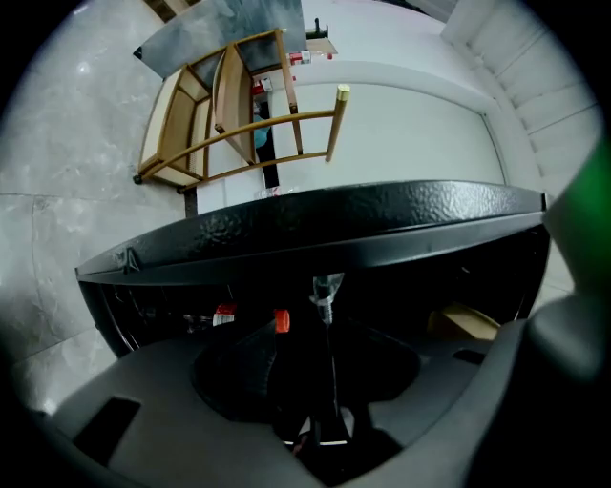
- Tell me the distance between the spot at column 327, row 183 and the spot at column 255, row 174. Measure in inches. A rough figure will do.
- about 16 in
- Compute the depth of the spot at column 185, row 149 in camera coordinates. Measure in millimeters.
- about 579 mm
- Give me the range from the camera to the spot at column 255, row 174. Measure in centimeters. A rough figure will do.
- about 76 cm
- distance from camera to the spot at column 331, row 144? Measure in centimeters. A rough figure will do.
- about 47 cm
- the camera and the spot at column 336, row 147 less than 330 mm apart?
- no
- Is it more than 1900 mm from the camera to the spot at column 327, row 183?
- no
